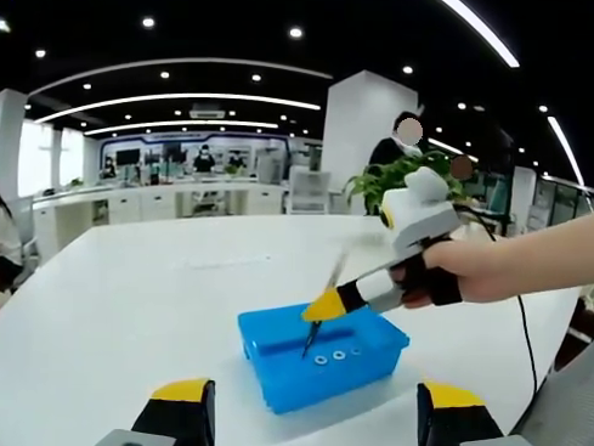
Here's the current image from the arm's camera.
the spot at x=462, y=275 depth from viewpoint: 19.4 centimetres
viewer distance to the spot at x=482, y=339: 30.4 centimetres
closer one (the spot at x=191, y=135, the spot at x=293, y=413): The spot at x=293, y=413
